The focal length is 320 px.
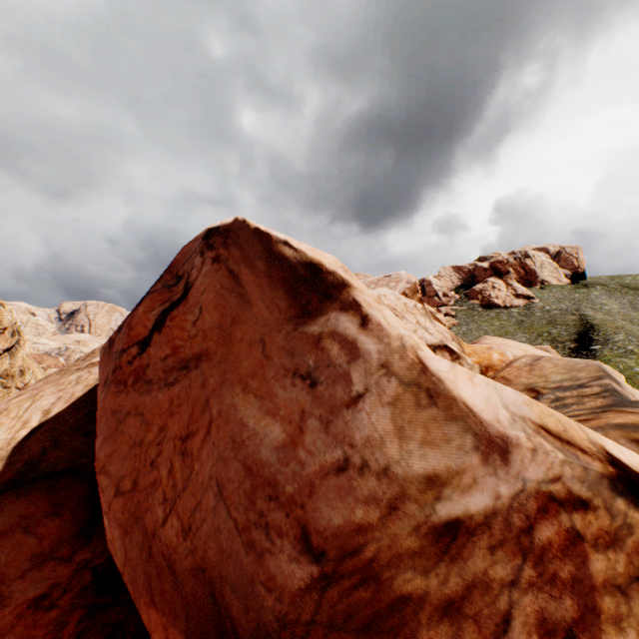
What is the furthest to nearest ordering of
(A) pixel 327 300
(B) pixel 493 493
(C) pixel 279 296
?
(C) pixel 279 296 → (A) pixel 327 300 → (B) pixel 493 493

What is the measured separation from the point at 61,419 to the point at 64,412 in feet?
1.03

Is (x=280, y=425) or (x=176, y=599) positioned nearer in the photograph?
(x=280, y=425)

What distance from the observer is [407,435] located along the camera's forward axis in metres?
4.19

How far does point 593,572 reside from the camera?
12.4ft

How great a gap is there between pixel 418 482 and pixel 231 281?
15.3 feet

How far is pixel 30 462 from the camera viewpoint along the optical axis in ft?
28.2

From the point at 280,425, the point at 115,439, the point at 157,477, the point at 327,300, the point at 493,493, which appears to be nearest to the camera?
the point at 493,493

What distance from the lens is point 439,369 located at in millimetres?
4508

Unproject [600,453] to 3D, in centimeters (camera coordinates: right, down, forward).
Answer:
(371, 177, 422)

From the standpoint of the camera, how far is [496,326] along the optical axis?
233 ft

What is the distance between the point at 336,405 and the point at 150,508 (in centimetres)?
473

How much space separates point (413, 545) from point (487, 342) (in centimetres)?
2959

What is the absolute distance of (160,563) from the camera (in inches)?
228

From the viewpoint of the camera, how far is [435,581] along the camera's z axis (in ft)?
12.5

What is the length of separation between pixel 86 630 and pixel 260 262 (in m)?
9.99

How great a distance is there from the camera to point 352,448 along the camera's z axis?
170 inches

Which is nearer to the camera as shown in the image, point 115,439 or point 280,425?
point 280,425

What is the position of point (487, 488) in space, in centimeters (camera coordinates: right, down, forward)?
(204, 205, 387)

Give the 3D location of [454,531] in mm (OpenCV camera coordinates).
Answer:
(1629, 2555, 3848)

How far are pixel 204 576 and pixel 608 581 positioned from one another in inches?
214

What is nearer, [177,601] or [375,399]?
[375,399]

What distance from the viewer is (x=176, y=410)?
21.0 ft
